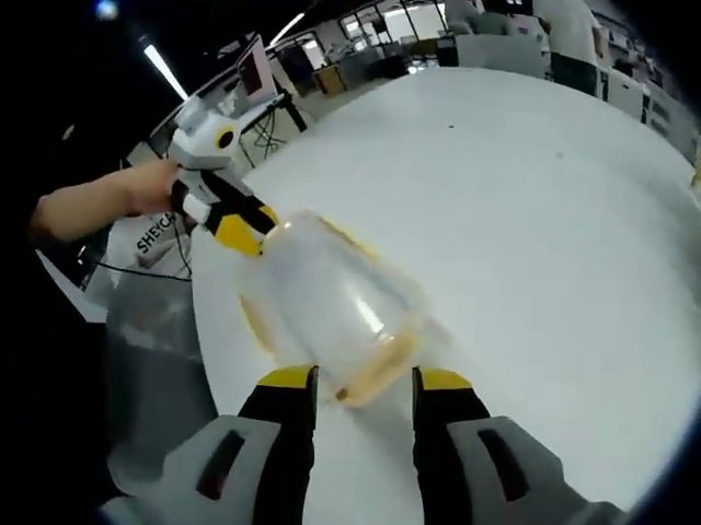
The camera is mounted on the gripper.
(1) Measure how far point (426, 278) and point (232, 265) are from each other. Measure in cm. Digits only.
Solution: 32.9
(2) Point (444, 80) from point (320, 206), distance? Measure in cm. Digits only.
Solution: 68.0
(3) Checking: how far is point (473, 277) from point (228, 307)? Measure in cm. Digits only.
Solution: 33.6
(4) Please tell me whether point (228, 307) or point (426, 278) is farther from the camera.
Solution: point (228, 307)
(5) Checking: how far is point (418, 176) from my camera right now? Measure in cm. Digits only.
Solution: 30.9
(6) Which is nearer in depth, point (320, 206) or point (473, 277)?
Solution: point (473, 277)
